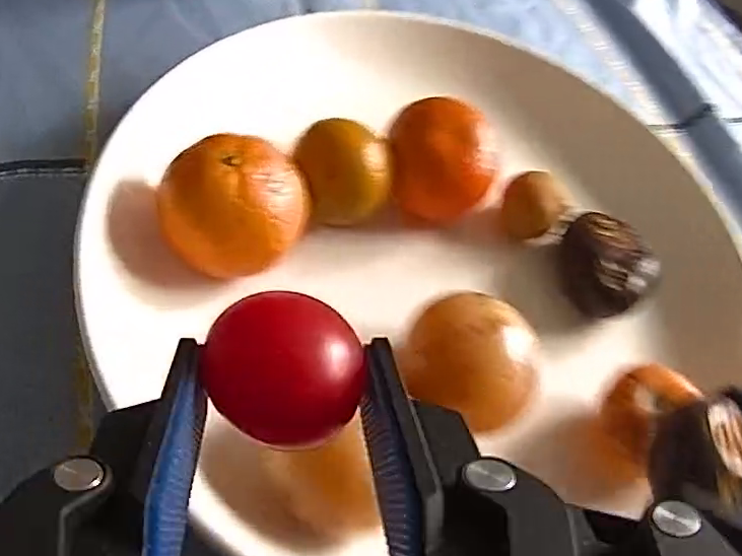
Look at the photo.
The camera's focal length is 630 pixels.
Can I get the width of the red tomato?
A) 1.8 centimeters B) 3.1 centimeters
B) 3.1 centimeters
